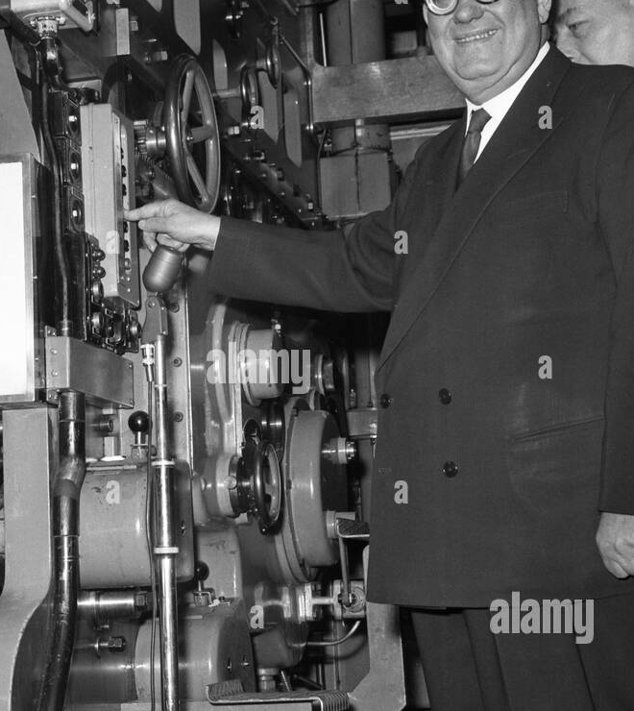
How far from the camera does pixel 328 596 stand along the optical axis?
161 inches

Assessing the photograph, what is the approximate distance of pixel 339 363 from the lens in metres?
5.17

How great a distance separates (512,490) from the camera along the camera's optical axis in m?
2.21

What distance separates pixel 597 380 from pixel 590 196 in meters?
0.32

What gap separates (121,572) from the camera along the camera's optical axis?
291 cm

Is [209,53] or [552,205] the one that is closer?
[552,205]

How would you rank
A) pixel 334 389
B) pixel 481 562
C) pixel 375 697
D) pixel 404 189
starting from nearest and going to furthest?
1. pixel 481 562
2. pixel 404 189
3. pixel 375 697
4. pixel 334 389

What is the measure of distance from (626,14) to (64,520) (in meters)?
1.68

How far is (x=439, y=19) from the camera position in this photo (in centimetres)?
250

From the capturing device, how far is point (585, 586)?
218 cm

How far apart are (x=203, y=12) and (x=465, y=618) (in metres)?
2.29

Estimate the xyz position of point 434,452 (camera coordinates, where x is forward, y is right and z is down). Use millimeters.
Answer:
(2295, 202, 166)

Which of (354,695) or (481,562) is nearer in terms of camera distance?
(481,562)

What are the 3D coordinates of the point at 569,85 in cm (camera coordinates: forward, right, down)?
(241, 45, -48)

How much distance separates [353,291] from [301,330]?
177 cm

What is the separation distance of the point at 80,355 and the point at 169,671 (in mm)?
683

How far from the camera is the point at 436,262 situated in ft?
7.76

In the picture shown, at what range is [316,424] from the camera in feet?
13.2

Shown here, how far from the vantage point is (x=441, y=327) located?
233 cm

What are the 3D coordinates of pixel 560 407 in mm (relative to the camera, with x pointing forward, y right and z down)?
(2209, 399, 87)

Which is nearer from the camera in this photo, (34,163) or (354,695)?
(34,163)

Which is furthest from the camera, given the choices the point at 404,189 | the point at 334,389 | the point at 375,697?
the point at 334,389

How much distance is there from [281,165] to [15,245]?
181cm
